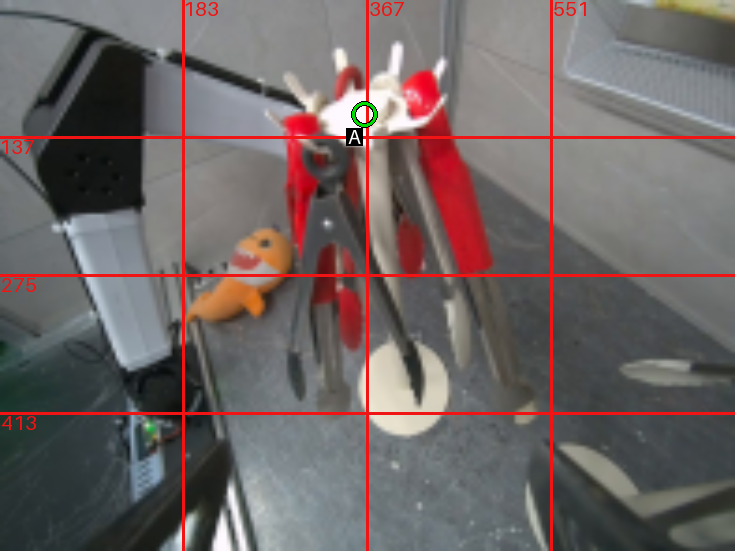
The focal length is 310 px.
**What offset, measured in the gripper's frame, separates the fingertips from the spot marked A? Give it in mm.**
Left by 12 millimeters / up by 86 millimeters / forward by 121 millimeters

